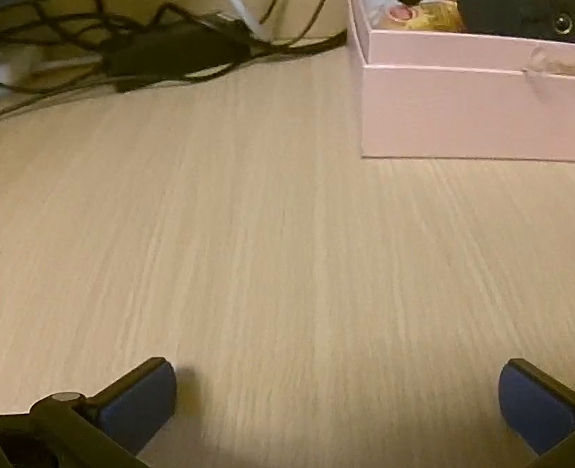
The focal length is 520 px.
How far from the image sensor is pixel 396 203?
0.753 ft

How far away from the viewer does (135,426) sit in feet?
0.374

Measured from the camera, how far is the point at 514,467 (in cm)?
12.6

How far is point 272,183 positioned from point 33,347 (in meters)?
0.133

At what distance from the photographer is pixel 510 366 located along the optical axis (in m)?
0.127

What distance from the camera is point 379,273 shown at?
7.63 inches

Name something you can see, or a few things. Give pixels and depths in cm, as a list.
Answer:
- pink box (522, 111): 23.6 cm
- black plush toy (528, 0): 22.5 cm

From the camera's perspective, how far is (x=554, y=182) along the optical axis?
237 millimetres

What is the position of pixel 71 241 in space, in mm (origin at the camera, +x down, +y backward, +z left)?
(3, -221, 98)

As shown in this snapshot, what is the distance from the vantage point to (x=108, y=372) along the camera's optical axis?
0.535ft

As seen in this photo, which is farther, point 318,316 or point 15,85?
point 15,85

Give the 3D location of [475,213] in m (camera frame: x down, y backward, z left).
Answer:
(-0.009, -0.219, -0.083)

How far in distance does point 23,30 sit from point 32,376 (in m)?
0.378

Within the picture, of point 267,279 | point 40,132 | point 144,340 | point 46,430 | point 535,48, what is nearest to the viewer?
point 46,430

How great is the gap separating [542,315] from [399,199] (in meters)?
0.087

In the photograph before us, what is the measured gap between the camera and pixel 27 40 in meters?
0.414

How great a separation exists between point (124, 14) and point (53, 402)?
0.408 meters

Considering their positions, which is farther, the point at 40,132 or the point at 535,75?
the point at 40,132
